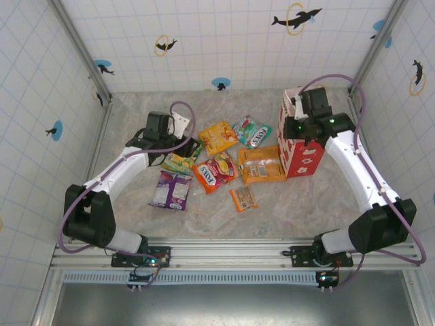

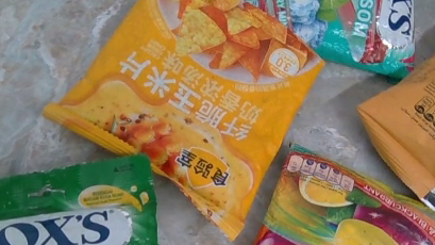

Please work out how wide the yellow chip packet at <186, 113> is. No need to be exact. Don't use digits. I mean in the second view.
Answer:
thirteen centimetres
